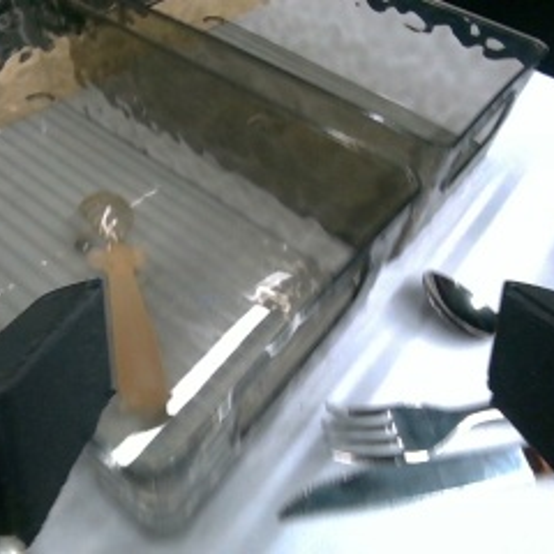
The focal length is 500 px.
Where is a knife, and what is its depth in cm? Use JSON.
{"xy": [384, 485], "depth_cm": 19.8}
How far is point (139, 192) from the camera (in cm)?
28.4
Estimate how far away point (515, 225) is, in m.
0.304
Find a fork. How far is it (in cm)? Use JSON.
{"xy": [398, 432], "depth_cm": 21.2}
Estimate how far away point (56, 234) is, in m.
0.258
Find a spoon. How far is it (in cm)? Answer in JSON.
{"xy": [139, 375], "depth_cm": 20.6}
